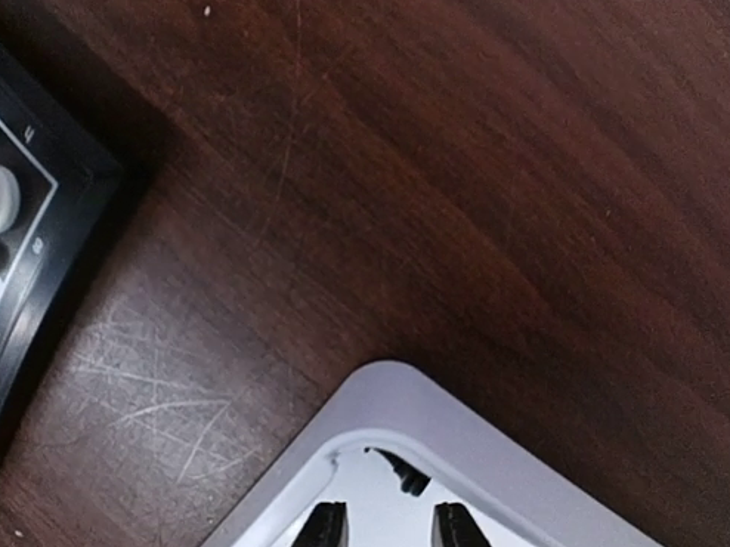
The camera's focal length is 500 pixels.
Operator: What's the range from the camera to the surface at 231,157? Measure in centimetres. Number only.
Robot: 11.5
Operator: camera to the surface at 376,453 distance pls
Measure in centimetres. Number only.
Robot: 11.9
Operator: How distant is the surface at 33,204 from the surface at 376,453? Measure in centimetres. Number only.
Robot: 10.5
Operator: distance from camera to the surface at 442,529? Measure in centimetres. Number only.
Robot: 8.2
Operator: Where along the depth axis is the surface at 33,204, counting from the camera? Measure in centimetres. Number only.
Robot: 10.4
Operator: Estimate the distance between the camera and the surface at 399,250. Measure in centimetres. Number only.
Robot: 11.4
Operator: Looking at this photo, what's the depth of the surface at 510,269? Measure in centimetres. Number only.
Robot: 11.2
